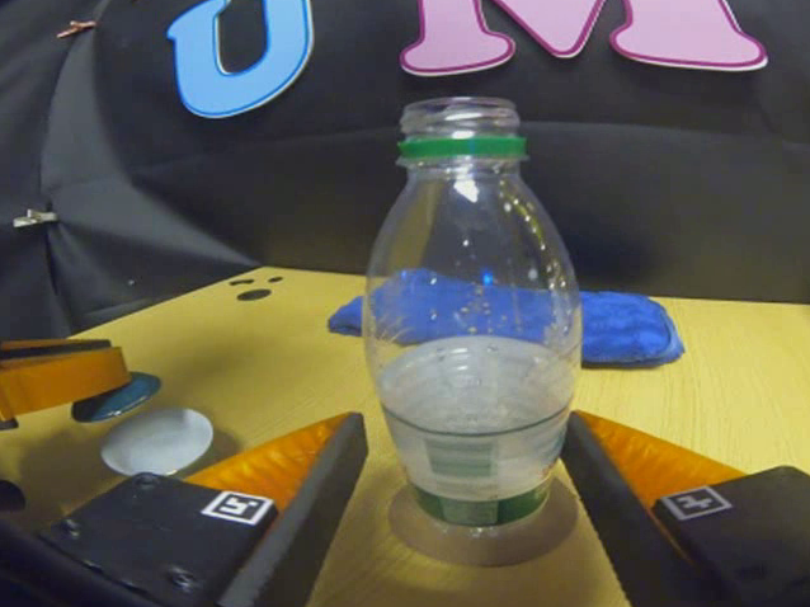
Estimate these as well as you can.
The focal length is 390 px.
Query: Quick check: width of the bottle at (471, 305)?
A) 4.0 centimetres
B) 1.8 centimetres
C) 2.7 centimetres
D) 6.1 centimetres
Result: D)
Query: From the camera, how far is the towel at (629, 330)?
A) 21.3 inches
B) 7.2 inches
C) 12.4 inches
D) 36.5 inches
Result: C)
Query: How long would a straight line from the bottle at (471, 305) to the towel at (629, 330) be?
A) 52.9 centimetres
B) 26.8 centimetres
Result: B)
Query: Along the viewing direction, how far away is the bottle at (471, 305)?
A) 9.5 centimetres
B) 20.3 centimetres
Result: A)
